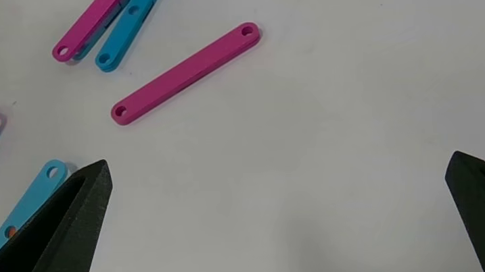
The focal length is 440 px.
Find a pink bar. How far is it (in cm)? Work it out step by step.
Location: (216, 55)
Endpoints: (114, 118), (258, 28)
Apparent size = sqrt((258 - 114)^2 + (118 - 28)^2) = 170 px
Actual size: about 12.8 cm
Depth = focal length * actual size / apparent size = 440 * 12.8 / 170 = 33.1 cm
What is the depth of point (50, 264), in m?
0.088
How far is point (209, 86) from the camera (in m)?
0.328
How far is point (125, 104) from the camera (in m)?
0.328
